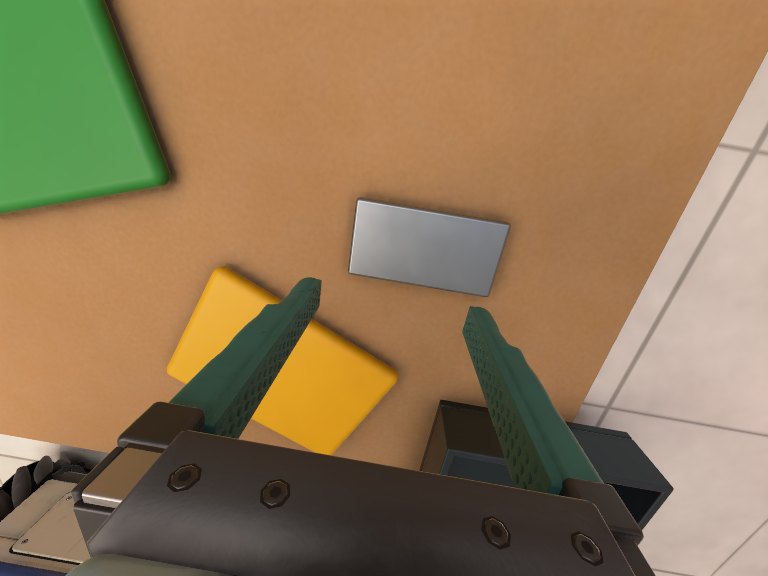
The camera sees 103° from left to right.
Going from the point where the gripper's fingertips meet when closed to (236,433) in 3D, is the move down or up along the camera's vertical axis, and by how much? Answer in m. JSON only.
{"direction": "down", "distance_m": 0.031}

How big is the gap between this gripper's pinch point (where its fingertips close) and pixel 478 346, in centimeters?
5.1

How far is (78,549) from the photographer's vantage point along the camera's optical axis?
357 millimetres

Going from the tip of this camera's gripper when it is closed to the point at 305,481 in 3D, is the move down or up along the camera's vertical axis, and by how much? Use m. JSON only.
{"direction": "down", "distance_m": 0.024}

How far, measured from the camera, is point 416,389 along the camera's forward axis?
0.33m

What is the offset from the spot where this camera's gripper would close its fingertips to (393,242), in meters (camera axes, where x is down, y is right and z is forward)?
(-0.049, 0.003, 0.092)

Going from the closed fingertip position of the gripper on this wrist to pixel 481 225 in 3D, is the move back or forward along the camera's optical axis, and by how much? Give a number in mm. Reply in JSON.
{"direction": "forward", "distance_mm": 82}

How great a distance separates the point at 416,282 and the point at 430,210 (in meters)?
0.06

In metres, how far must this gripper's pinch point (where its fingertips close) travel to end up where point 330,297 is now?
0.14

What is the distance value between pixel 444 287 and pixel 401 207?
80mm

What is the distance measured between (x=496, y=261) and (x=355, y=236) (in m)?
0.12

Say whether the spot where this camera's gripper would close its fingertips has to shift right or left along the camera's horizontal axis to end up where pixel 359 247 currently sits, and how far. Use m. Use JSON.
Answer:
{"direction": "left", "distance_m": 0.026}

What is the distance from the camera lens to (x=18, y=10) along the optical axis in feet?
0.69

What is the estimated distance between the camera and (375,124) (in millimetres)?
240

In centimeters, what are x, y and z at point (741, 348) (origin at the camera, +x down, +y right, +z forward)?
(6.9, 40.5, 34.4)

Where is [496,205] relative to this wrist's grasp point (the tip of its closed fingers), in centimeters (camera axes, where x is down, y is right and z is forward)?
(-8.0, 9.0, 8.8)

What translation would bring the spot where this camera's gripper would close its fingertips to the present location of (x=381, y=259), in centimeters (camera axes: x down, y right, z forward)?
(-3.5, -0.7, 9.8)

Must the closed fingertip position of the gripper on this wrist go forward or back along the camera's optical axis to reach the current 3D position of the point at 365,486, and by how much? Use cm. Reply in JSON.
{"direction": "back", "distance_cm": 11.4}

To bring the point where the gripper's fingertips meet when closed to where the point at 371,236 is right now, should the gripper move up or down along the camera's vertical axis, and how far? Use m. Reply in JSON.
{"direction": "up", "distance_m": 0.054}

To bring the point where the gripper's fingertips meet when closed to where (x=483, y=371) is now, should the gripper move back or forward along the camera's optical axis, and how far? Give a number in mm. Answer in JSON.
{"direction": "back", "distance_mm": 40}
